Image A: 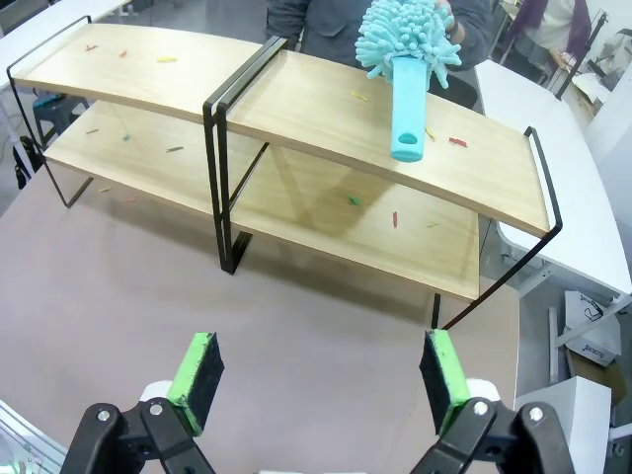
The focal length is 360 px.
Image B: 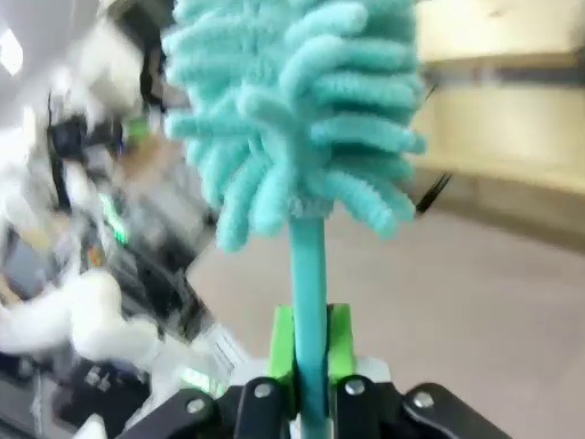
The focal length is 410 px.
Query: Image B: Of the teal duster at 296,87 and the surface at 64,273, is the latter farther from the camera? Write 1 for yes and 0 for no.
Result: 1
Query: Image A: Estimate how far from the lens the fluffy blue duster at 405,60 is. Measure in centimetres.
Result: 29
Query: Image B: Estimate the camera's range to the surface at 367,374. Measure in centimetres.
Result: 11
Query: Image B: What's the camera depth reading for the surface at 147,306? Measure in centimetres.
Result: 251
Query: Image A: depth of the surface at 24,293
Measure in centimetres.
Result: 53
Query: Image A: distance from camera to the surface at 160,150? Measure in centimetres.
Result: 56
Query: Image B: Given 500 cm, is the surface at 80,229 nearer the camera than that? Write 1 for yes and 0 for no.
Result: 1
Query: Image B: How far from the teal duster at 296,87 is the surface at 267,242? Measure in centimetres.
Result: 93
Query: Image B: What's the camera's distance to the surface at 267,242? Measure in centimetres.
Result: 101
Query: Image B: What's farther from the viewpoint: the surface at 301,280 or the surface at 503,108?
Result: surface at 503,108
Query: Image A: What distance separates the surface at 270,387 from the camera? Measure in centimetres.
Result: 54
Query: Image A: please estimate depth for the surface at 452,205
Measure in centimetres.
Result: 59
